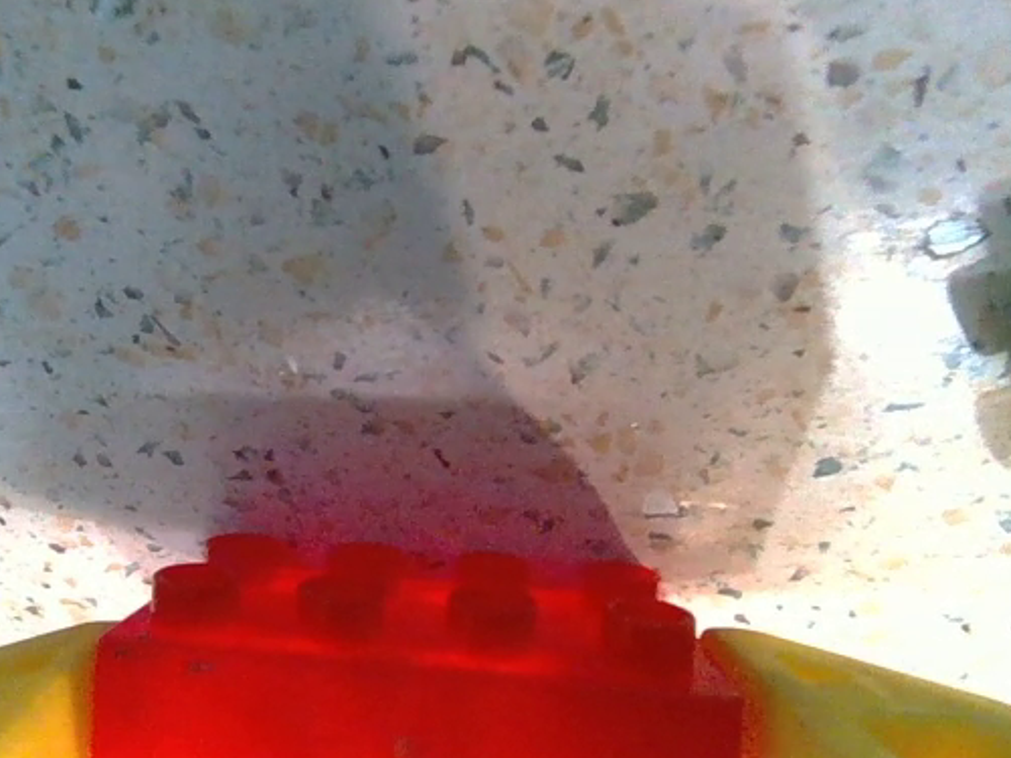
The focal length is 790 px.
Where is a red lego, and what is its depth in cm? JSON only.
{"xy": [486, 712], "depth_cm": 7.7}
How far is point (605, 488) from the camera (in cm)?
9.5
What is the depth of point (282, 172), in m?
0.078
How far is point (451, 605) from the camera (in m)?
0.084
